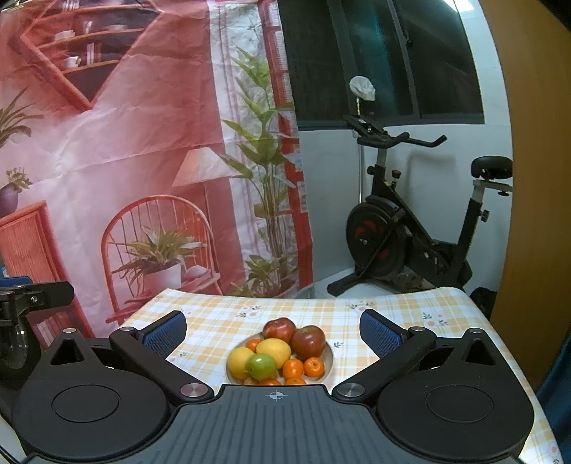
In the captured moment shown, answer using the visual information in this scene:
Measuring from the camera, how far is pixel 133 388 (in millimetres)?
53

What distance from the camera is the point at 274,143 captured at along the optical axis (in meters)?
1.06

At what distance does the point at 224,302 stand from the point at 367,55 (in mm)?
1990

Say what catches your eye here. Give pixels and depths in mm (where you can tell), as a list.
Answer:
- tabletop (392, 314)
- plate (329, 357): 445 mm
- green apple (262, 366): 389 mm

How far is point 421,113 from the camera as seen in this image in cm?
131.8

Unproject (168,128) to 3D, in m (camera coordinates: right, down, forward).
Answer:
(-0.349, -0.404, 0.773)

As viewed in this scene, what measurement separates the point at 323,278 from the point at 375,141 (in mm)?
1003

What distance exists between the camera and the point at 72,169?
0.60 meters

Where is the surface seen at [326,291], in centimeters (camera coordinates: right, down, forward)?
(32.6, 25.9, 163.2)

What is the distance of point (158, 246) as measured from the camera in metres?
0.84

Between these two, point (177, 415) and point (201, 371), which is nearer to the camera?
point (177, 415)

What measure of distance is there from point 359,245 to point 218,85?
1213 mm

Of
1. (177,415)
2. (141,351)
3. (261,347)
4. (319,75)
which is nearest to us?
(177,415)

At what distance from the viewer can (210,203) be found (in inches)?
36.86

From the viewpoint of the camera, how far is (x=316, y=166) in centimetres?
162.9

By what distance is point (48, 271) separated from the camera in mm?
596

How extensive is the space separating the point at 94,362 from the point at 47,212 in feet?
2.67

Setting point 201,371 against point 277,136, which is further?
point 277,136
